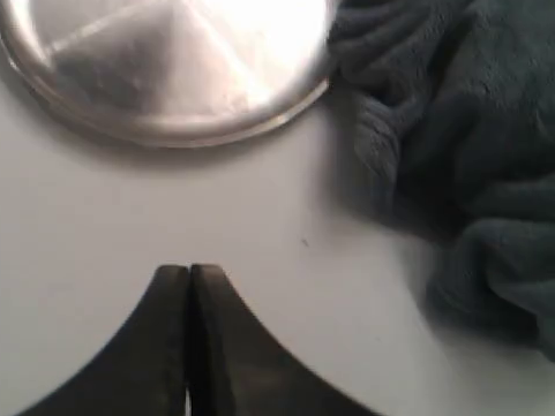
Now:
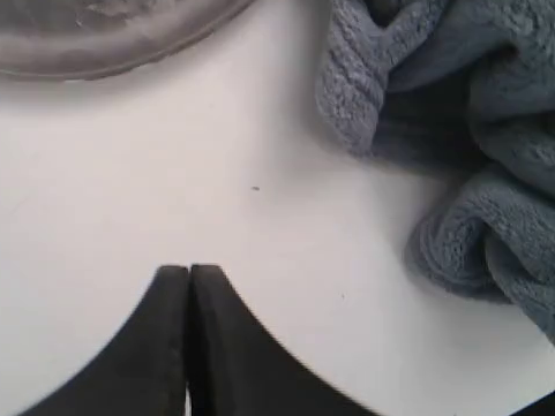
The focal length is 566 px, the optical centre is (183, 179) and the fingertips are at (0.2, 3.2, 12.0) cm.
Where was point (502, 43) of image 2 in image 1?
[470, 111]
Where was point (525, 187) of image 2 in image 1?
[507, 216]
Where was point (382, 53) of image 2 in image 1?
[397, 119]
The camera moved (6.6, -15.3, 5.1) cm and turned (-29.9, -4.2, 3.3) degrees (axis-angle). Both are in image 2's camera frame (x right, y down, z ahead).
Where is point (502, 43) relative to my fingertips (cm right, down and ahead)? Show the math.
Same point in image 1: (470, 111)
Lens distortion: small
With the camera's turn undone = (470, 111) rotated by (29.9, 4.2, -3.3) degrees = (593, -283)
Parallax in y = -283 - 43 = -326 px
Pixels from centre = -283 - 179 = -462 px
Depth = (focal length × move down - pixels from centre × move ahead) / parallax = (566 × (-15.3) - (-462) × 5.1) / (-326) = (-8659.8 - (-2356.2)) / (-326) = -6303.6 / (-326) = 19.3 cm
Right of the camera ≈ 10.7 cm
Down from the camera ≈ -4.6 cm
From the fingertips = (right, down, depth) - fingertips = (10.7, -4.6, 19.3) - (0.2, 3.2, 12.0) = (10.5, -7.8, 7.3) cm
Would the fingertips close on that exact spot? no
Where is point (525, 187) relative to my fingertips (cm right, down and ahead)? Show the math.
Same point in image 1: (507, 216)
Lens distortion: small
With the camera's turn undone = (507, 216) rotated by (29.9, 4.2, -3.3) degrees = (603, -131)
Parallax in y = -131 - 187 = -318 px
Pixels from centre = -131 - 179 = -310 px
Depth = (focal length × move down - pixels from centre × move ahead) / parallax = (566 × (-15.3) - (-310) × 5.1) / (-318) = (-8659.8 - (-1581)) / (-318) = -7078.8 / (-318) = 22.3 cm
Right of the camera ≈ 13.3 cm
Down from the camera ≈ 0.3 cm
From the fingertips = (right, down, depth) - fingertips = (13.3, 0.3, 22.3) - (0.2, 3.2, 12.0) = (13.1, -2.9, 10.3) cm
Would the fingertips close on that exact spot? no
